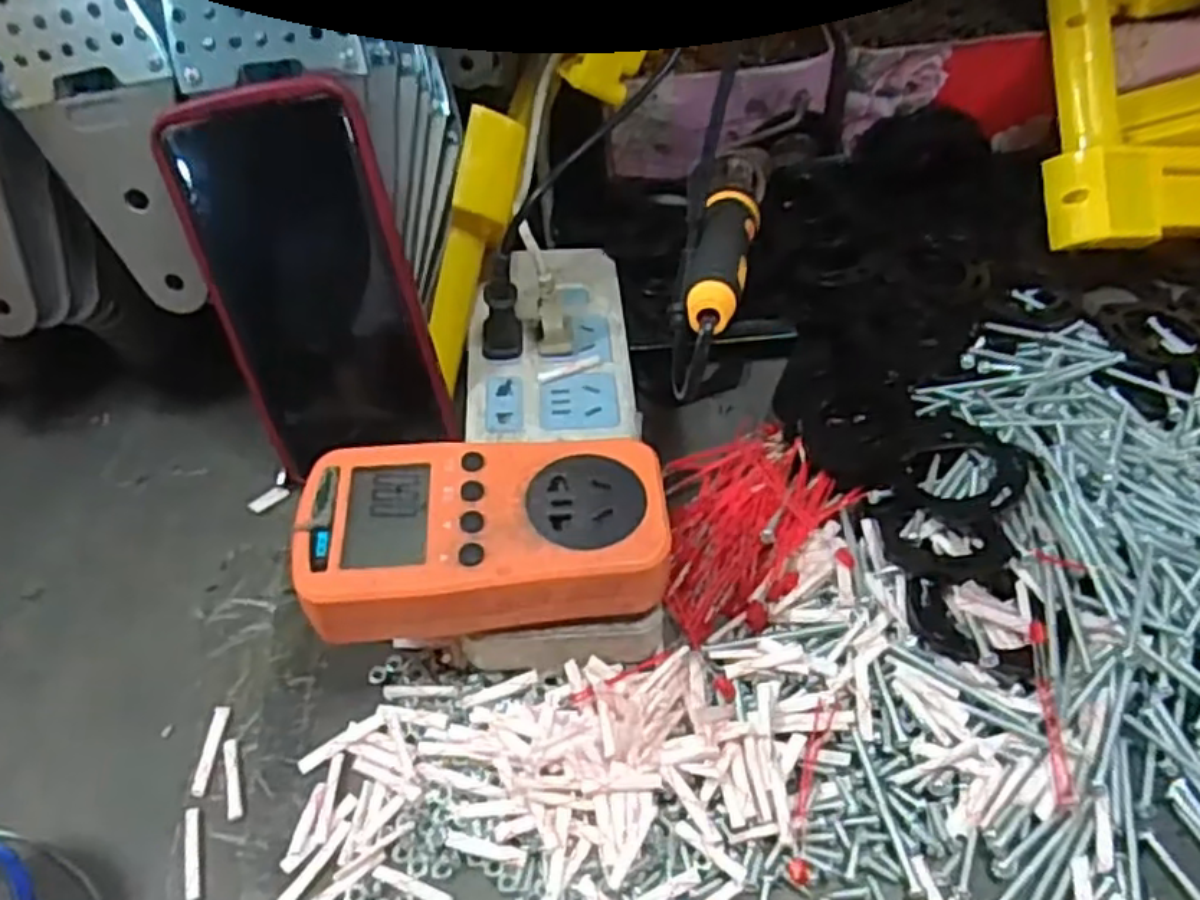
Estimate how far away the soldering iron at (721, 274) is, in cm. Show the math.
Opposite edges: (745, 149), (682, 401)
Actual span parallel to the image plane: about 10.2 cm
Span in the image = sqrt((745 - 682)^2 + (401 - 149)^2) = 260 px
Focal length: about 900 px
Distance = focal length * actual span / span in the image = 900 * 10.2 / 260 = 35.3 cm
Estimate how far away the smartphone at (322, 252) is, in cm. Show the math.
Opposite edges: (243, 86), (356, 446)
Actual span parallel to the image plane: about 15.6 cm
Span in the image = sqrt((356 - 243)^2 + (446 - 86)^2) = 377 px
Distance = focal length * actual span / span in the image = 900 * 15.6 / 377 = 37.2 cm
